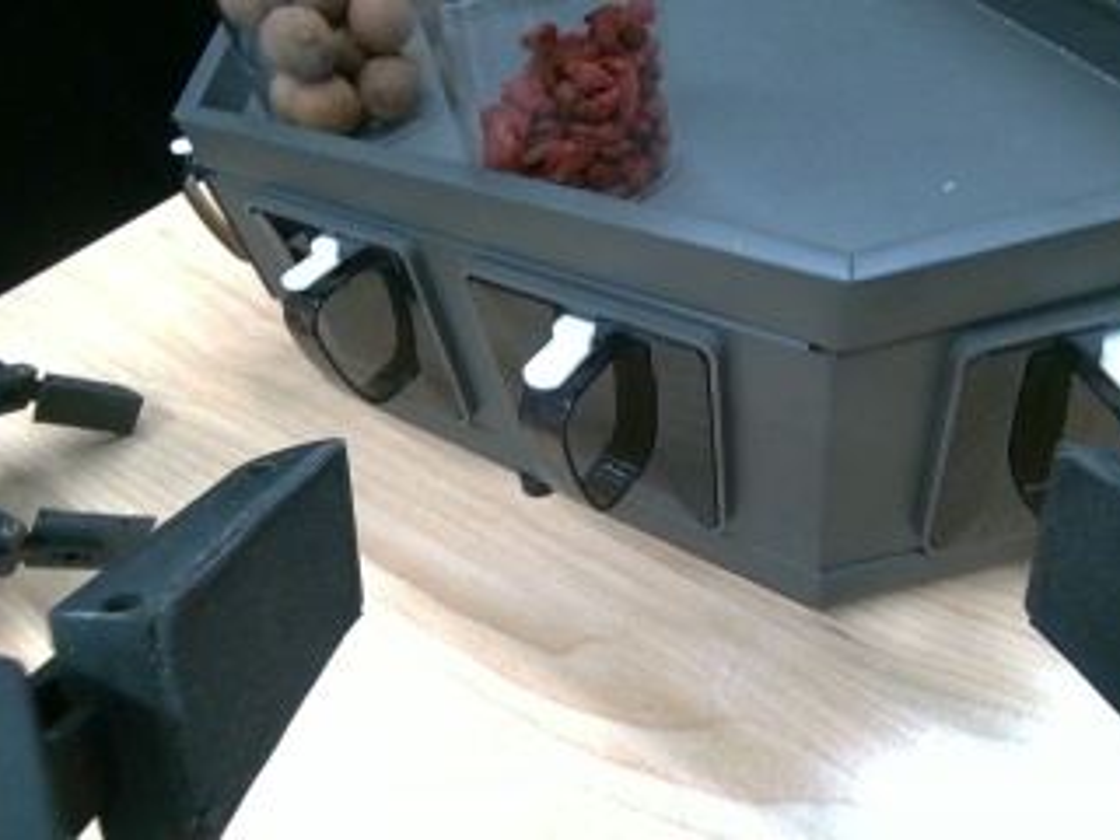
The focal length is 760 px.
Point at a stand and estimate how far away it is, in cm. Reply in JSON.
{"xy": [862, 330], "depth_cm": 16.3}
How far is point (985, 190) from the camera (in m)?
0.201
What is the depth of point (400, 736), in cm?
24.6
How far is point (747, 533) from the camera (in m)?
0.240
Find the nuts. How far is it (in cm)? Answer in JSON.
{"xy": [320, 61], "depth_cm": 25.2}
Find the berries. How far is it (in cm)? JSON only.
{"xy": [575, 96], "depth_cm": 19.8}
